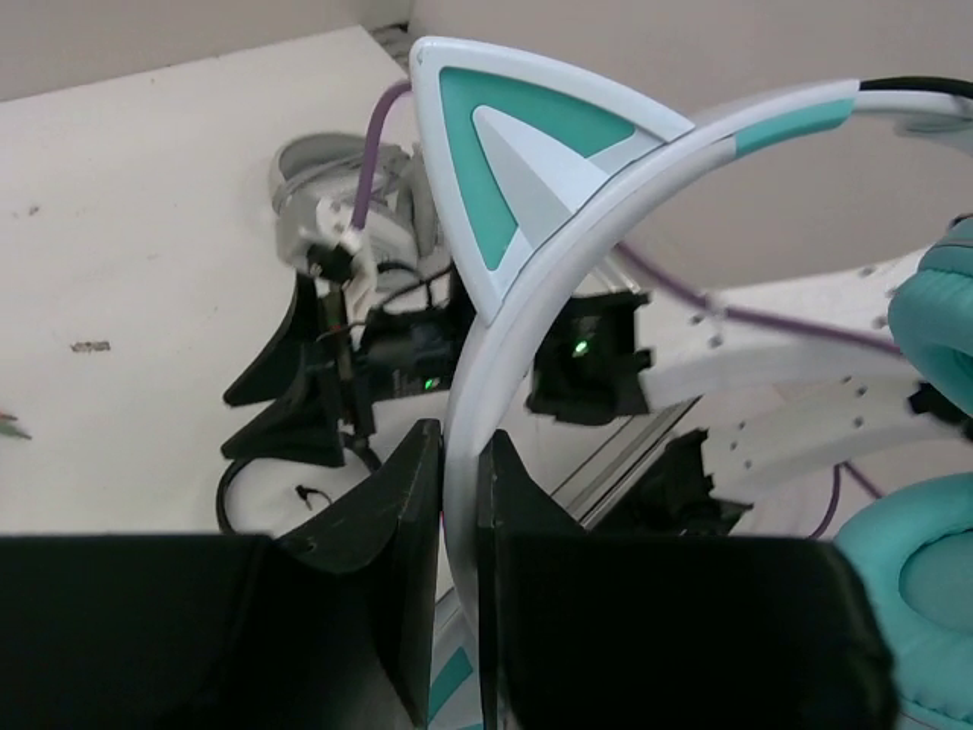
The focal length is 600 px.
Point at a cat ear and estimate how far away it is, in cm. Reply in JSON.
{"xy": [525, 133], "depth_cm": 10.4}
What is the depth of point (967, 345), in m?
0.145
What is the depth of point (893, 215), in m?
0.615
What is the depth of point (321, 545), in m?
0.075
